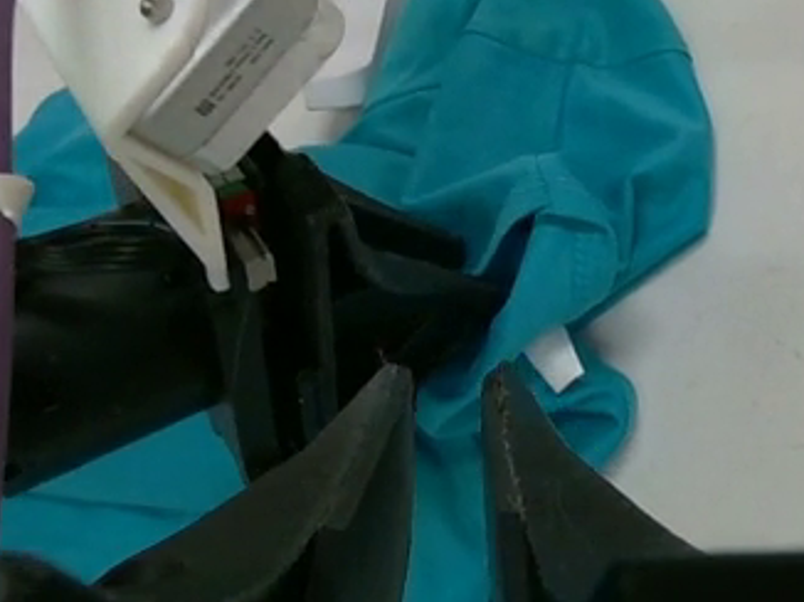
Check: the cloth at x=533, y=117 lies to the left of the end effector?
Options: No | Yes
No
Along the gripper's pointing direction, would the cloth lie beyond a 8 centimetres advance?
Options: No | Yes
Yes
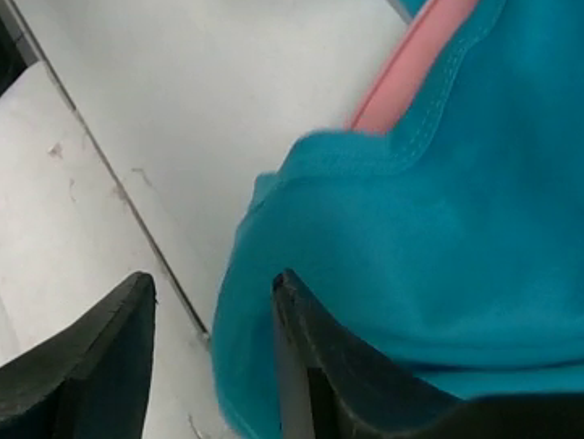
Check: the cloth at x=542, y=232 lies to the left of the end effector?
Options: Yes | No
No
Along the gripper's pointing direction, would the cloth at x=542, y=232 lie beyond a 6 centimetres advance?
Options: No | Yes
No
